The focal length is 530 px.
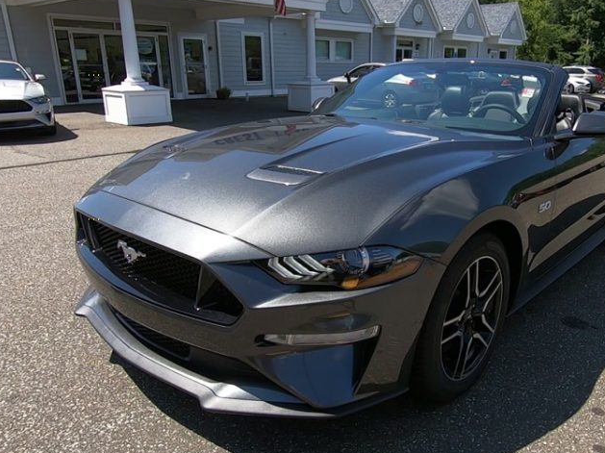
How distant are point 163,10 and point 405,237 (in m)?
17.7

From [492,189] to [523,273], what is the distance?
0.59 metres

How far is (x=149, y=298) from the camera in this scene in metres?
2.11

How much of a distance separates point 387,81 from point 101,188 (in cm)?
212

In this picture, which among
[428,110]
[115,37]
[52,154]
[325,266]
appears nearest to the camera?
[325,266]

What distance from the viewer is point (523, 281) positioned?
267 centimetres

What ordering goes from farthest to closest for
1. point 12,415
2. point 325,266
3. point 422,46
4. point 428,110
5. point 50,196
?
point 422,46 → point 50,196 → point 428,110 → point 12,415 → point 325,266

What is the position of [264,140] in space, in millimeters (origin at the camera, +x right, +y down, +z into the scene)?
(-200, -460, 2871)

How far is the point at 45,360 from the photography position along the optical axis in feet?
9.33

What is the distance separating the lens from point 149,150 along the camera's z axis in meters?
3.01

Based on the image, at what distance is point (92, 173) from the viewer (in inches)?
293

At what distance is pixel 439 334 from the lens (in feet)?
6.93

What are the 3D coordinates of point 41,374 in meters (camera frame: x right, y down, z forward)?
(-1.26, 0.72, 2.72)

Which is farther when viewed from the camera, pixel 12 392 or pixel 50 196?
pixel 50 196

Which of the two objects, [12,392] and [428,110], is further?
[428,110]

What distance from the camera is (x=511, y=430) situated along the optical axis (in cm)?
220

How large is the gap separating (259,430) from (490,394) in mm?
1093

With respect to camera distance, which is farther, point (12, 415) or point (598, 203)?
point (598, 203)

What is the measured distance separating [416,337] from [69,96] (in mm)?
17144

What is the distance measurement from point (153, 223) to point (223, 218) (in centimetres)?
31

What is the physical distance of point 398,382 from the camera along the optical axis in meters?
2.05

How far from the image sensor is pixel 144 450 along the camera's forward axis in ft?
7.18

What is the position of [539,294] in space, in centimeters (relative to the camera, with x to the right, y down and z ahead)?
(146, 42, 312)
